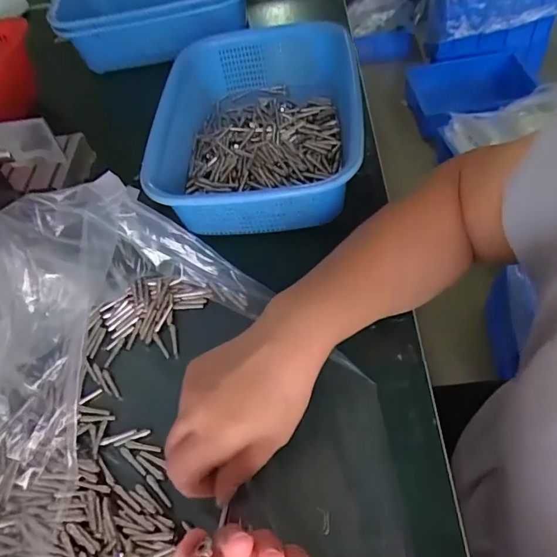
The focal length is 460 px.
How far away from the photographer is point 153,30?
0.651 metres

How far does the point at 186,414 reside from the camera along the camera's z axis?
29.3 cm

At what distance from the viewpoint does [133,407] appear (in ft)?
1.239

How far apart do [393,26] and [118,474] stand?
86.64 inches

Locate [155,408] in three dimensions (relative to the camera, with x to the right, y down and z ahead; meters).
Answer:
(-0.099, 0.105, 0.374)

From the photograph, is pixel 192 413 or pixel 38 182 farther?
pixel 38 182

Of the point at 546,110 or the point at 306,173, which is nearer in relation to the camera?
the point at 306,173

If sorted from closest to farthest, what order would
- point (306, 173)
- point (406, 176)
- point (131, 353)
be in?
point (131, 353) → point (306, 173) → point (406, 176)

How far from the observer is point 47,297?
1.235 ft

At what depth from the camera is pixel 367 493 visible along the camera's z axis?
31.0 centimetres

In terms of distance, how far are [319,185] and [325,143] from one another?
136 millimetres

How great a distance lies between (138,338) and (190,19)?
0.455 metres

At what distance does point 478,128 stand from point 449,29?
0.512m

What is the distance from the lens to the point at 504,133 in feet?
4.194

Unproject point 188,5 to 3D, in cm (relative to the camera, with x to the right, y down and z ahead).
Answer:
(-11.8, -35.8, 60.9)

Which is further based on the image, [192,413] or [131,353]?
[131,353]

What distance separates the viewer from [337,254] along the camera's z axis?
35.7cm

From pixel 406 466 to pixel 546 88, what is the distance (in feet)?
4.487

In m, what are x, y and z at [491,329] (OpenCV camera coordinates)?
(0.529, 0.126, 1.155)

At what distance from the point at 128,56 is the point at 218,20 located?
160 millimetres

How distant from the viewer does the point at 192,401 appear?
0.293 metres

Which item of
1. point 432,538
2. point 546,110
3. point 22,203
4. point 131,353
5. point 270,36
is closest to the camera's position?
point 432,538

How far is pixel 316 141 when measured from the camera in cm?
50.6
